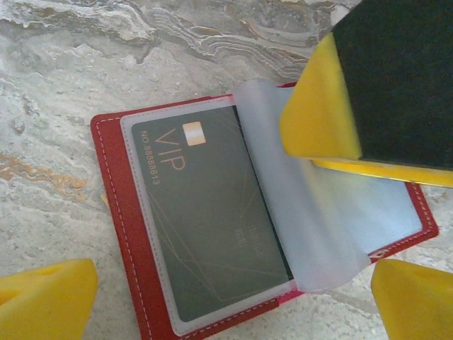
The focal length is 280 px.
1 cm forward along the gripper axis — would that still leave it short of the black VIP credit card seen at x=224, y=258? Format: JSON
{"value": true}

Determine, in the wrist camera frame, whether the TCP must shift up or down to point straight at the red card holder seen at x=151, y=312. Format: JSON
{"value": "down"}

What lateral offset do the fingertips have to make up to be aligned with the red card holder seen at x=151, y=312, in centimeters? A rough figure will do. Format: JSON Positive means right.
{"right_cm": -3}

